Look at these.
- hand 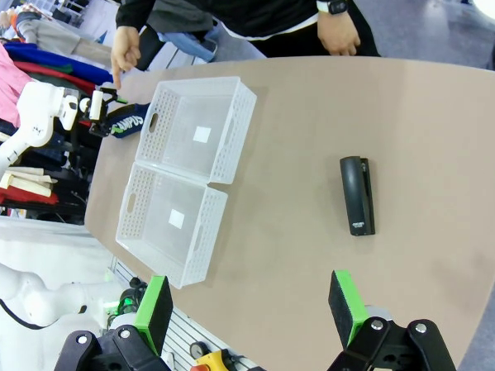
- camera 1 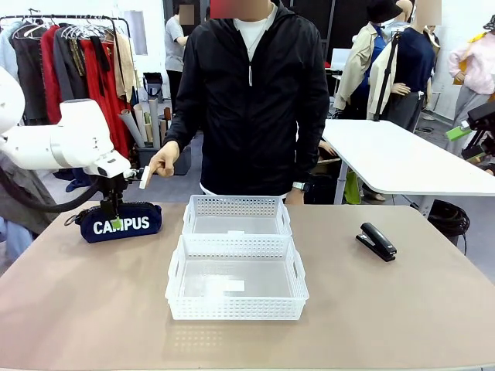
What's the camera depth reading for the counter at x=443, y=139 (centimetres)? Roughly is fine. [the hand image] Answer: About 38 centimeters
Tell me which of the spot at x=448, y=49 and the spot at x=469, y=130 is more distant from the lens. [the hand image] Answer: The spot at x=448, y=49
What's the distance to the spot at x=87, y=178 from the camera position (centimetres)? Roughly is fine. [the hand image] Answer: About 314 centimeters
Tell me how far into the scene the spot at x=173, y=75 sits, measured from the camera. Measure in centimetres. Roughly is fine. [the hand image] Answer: About 82 centimeters
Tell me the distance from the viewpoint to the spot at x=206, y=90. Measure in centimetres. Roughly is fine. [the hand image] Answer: About 66 centimeters
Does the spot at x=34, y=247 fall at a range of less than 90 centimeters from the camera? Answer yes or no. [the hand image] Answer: No
